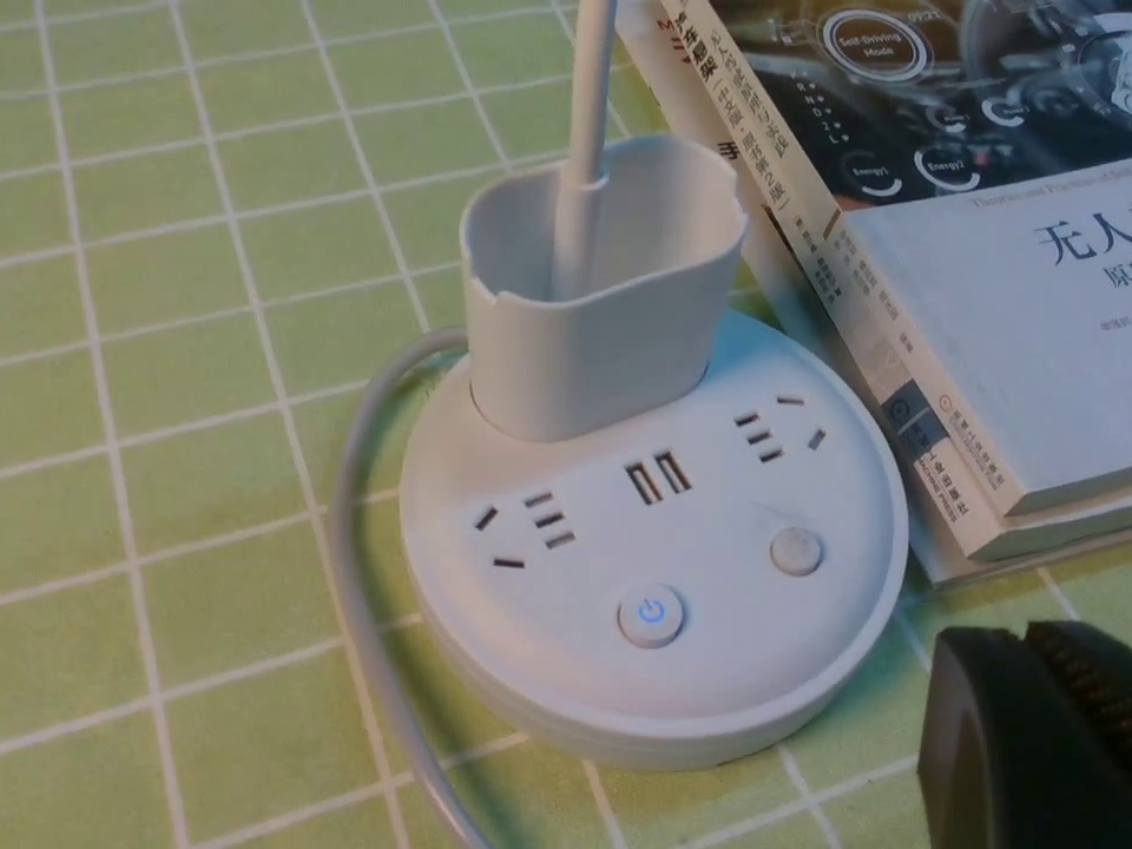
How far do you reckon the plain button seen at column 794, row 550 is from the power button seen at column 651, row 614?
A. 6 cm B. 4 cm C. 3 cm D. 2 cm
B
